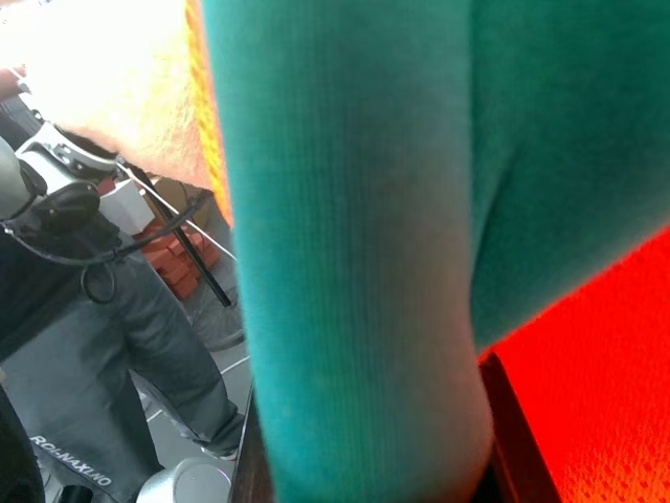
Measured from the camera, the closer of the point at (46, 444) and the point at (342, 61) is the point at (342, 61).
Along the camera's viewing axis, the point at (53, 153) is 29.0 centimetres out.
As for the point at (186, 339) and the point at (125, 400), the farther away is the point at (186, 339).
Measured from the camera, the point at (22, 348) is 54.9 centimetres away.
The depth at the point at (358, 410) is 5.3 centimetres.
